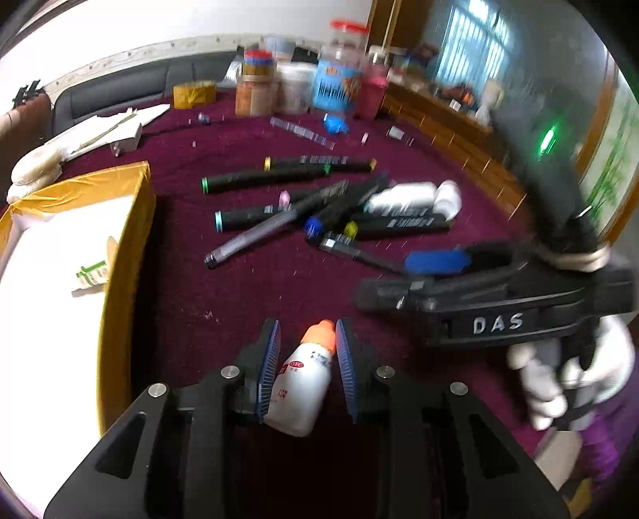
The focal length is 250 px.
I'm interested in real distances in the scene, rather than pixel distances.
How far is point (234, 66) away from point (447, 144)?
1.19 meters

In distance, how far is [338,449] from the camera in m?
0.11

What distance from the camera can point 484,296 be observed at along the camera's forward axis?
0.08 metres

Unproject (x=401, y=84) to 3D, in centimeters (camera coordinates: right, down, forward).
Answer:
(50.8, -96.1, 100.4)

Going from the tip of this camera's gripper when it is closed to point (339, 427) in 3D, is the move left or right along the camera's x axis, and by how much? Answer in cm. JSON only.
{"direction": "right", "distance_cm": 1.9}

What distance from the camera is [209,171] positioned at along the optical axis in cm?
25.8

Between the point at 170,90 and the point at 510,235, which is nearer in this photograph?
the point at 510,235

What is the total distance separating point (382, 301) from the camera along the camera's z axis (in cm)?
12.9

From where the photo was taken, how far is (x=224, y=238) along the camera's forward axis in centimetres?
19.5

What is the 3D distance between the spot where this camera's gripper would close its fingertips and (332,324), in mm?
25

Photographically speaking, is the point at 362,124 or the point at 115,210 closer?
the point at 115,210

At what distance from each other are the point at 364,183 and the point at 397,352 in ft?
0.55

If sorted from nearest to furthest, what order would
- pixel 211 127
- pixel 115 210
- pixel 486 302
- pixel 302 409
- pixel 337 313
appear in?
pixel 486 302
pixel 302 409
pixel 337 313
pixel 115 210
pixel 211 127

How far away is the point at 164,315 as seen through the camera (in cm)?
14.2

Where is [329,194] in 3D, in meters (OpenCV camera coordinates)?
(0.020, -0.061, 0.213)

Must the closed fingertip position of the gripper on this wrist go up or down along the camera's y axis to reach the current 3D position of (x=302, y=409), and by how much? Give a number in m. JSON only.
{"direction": "down", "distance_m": 0.036}

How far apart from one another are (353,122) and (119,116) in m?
0.54

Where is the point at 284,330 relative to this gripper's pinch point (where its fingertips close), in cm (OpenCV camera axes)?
(-1.4, 0.9, 2.3)

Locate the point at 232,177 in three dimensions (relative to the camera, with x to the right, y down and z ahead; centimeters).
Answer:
(-7.6, -8.6, 23.3)

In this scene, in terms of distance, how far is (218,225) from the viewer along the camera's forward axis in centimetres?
19.0

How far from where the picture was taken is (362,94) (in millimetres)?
442

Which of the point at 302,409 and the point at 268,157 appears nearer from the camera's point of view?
the point at 302,409

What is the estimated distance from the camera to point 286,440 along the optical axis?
0.11 metres

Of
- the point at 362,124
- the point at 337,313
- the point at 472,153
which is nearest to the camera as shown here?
the point at 337,313

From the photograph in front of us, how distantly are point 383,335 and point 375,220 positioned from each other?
109 millimetres

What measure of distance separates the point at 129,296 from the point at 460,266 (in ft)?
0.77

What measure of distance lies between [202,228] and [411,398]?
19.7 centimetres
